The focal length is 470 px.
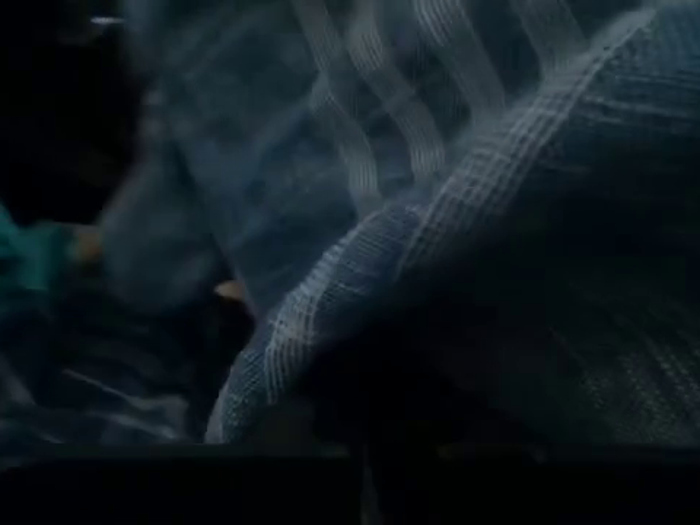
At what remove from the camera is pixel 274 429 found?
0.060 metres

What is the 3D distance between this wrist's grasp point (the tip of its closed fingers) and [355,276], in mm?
33

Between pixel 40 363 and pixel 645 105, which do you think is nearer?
pixel 645 105

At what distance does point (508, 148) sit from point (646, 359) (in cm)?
5.2

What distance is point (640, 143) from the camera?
0.073 m

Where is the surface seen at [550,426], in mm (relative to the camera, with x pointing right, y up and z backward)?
(41, -34, -100)

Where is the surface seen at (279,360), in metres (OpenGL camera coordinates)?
(-0.013, -0.017, -0.083)

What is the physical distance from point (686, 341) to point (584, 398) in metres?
0.021

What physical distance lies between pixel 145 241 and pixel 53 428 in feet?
0.290

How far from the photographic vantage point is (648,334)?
0.094m

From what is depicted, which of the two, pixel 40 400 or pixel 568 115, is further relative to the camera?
pixel 40 400

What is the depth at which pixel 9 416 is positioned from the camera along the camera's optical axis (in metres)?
0.178

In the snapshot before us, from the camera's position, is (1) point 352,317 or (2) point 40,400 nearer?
(1) point 352,317

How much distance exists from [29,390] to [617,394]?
0.692ft

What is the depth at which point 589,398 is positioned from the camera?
98 mm

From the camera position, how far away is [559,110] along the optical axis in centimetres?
7.4

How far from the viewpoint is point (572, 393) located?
9.9 cm

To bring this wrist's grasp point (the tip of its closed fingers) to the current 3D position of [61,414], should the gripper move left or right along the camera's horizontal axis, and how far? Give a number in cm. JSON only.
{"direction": "left", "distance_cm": 12.3}

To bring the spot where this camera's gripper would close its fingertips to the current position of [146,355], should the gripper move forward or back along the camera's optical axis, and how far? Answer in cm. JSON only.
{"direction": "forward", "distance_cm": 10.5}

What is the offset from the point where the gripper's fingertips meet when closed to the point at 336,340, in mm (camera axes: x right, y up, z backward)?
(-5, 5, 25)

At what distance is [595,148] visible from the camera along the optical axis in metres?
0.074

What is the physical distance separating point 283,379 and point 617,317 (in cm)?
6.6

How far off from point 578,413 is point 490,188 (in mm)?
53

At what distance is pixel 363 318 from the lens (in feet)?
0.274

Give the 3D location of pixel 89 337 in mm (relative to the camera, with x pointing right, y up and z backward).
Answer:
(-121, -35, -210)
